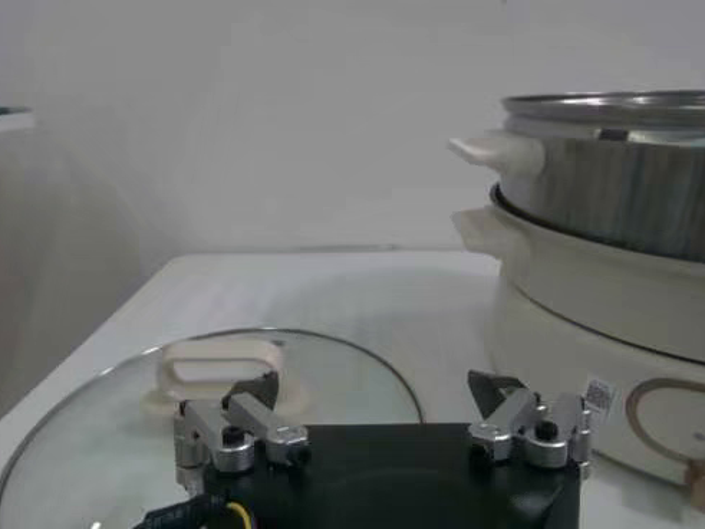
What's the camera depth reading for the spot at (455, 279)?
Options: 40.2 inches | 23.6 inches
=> 23.6 inches
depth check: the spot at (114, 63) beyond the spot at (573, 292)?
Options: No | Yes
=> Yes
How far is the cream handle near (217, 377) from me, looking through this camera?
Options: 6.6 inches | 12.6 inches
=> 12.6 inches
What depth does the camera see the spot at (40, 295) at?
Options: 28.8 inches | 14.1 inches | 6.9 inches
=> 28.8 inches
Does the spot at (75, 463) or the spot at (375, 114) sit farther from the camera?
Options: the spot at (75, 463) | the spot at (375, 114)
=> the spot at (375, 114)
